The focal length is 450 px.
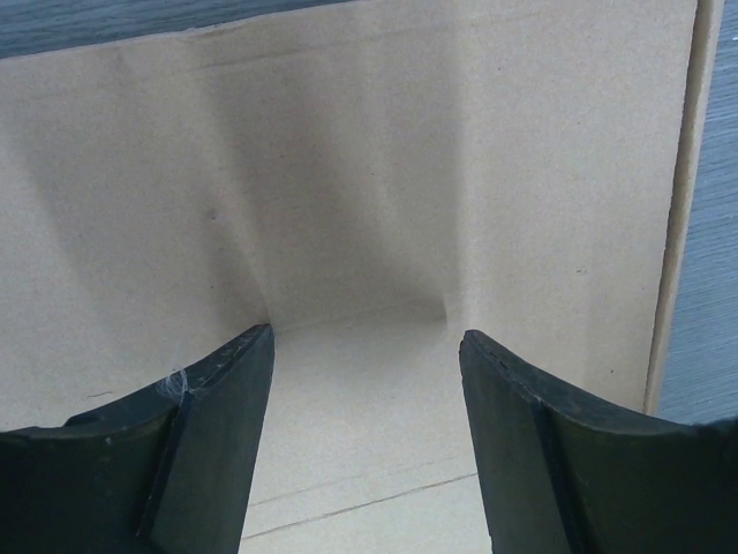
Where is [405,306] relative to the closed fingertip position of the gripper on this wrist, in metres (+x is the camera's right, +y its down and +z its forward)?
(0.015, -0.007, 0.009)

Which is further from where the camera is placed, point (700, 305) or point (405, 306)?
point (700, 305)

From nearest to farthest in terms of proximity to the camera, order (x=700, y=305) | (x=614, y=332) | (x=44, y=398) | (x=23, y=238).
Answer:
(x=23, y=238) < (x=44, y=398) < (x=614, y=332) < (x=700, y=305)

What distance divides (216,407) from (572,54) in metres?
0.14

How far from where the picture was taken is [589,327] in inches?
6.96

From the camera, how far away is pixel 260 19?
0.12 meters

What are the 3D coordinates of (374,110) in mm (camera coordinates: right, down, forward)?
(1, -49, 130)

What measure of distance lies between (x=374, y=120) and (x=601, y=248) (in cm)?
9.5

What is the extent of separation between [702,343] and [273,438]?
0.26 m

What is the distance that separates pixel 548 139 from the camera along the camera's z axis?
142 mm

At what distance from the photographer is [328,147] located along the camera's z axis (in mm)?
132

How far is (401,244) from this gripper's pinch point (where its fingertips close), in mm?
31

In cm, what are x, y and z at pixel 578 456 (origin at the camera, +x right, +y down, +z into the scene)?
(3.0, 2.6, 6.5)

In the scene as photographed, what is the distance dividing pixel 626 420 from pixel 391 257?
89mm

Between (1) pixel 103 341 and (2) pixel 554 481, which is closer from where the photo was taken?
(2) pixel 554 481

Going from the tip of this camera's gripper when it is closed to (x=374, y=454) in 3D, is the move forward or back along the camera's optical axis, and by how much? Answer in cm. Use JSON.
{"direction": "forward", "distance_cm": 3.5}

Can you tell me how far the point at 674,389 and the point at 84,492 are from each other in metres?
0.33

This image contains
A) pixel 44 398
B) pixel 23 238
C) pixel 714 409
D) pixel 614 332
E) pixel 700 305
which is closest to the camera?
pixel 23 238

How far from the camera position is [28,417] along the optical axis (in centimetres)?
15.1

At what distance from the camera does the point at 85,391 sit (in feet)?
0.49

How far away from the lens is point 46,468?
0.05m

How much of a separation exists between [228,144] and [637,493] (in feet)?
0.40

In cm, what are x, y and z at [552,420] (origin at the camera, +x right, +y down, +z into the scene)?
(3.1, 2.4, 7.6)

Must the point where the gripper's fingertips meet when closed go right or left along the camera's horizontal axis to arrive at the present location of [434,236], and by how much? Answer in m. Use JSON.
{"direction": "right", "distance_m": 0.024}

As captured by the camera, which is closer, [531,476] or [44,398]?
[531,476]

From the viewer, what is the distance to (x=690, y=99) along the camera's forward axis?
146mm

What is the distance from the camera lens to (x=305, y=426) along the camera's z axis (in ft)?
0.57
